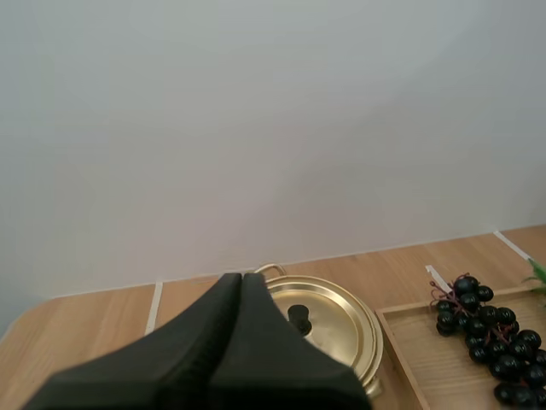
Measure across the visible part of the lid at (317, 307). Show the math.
Real size: about 15.4 cm
Edge pixels: (279, 277), (380, 357)
Size in the image = sqrt((380 - 279)^2 + (357 - 277)^2) = 129 px
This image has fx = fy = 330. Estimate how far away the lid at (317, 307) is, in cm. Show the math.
Depth = focal length * real size / size in the image = 330 * 15.4 / 129 = 39.4 cm
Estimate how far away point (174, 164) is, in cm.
46.1
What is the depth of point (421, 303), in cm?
44.8
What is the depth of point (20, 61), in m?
0.374
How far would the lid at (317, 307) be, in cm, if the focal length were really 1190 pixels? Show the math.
Depth = focal length * real size / size in the image = 1190 * 15.4 / 129 = 142.1 cm
